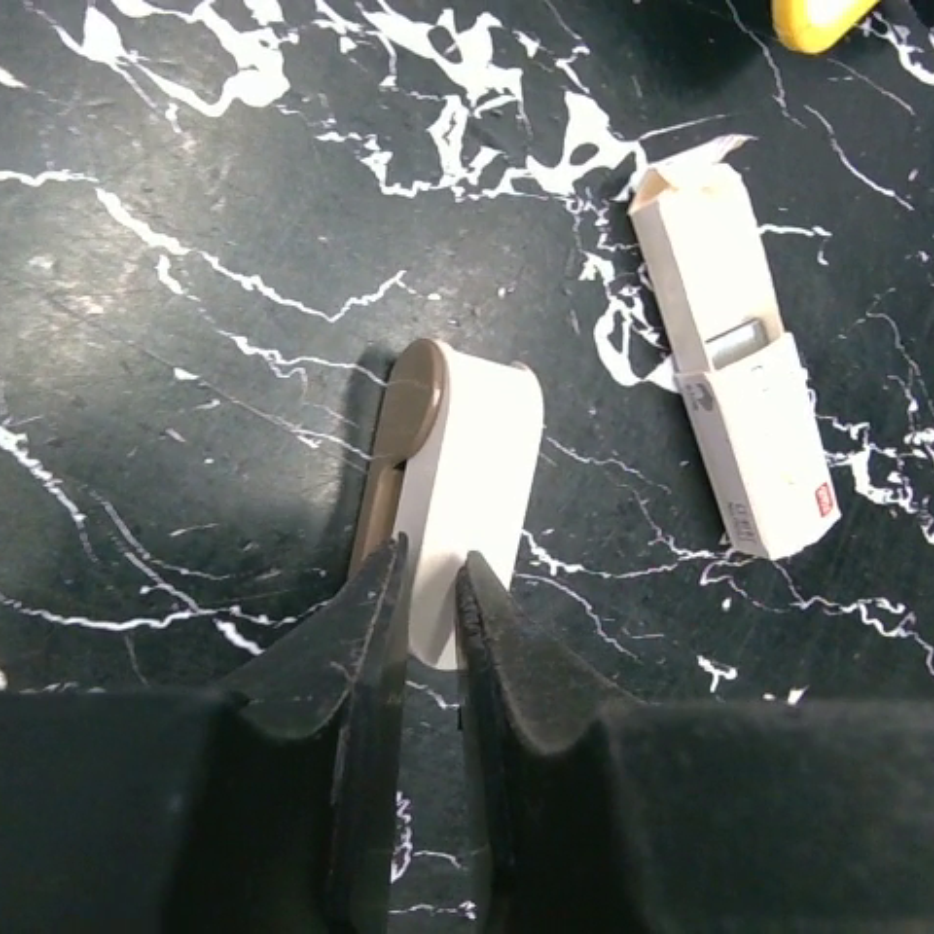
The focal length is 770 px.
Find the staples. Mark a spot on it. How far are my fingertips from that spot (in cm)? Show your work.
Where the fingertips would meet: at (429, 568), depth ≈ 14.9 cm
Staples: at (738, 386), depth ≈ 19.3 cm
Forward = object depth - fingertip depth = 19.3 - 14.9 = 4.4 cm
Right of the fingertips ≈ 7.8 cm
Down from the fingertips ≈ -4.1 cm
Distance = √(forward² + right² + down²) = √(4.4² + 7.8² + (-4.1)²) = 9.8 cm
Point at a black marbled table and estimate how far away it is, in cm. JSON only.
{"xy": [84, 388], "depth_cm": 14.9}
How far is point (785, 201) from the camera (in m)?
0.219
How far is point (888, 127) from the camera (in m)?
0.235
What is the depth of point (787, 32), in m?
0.177
